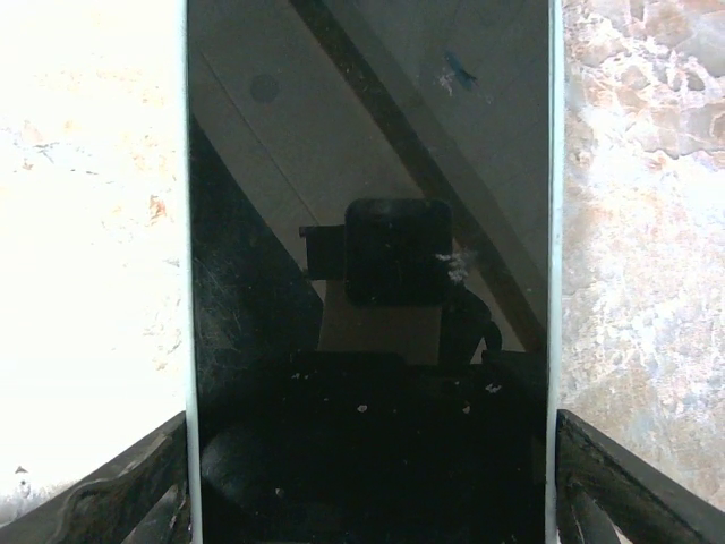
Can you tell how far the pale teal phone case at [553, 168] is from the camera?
89 mm.

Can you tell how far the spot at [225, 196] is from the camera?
88 mm.

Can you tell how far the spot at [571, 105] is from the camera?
96 mm.

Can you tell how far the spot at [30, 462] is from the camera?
99 mm.

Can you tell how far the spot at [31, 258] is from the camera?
98 mm.

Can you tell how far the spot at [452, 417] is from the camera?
87 mm.

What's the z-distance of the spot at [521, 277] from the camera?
88 mm.

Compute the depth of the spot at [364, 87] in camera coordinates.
87 mm.

